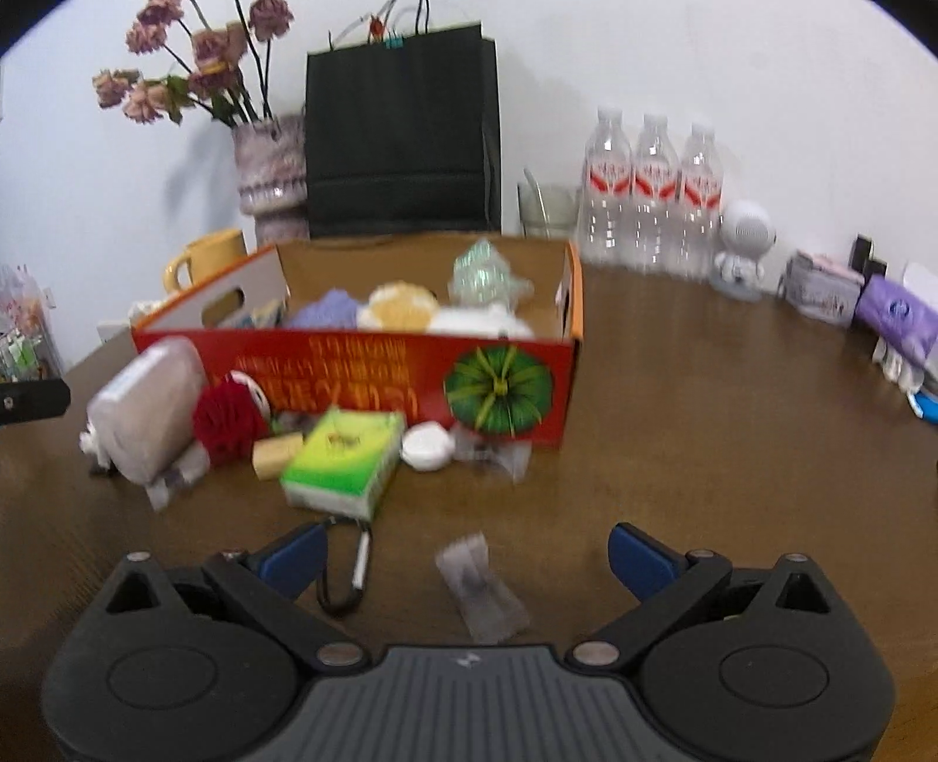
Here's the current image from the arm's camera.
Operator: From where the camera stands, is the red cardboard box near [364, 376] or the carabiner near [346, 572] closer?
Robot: The carabiner is the nearer one.
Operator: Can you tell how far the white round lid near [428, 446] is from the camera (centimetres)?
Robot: The camera is 23.7 centimetres from the white round lid near [428, 446].
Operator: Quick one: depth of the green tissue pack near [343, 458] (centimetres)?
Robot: Roughly 21.8 centimetres from the viewpoint.
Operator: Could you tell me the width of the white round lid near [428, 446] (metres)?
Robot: The white round lid near [428, 446]: about 0.029 metres.
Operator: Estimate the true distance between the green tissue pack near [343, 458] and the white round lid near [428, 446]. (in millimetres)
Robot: Approximately 47 millimetres.
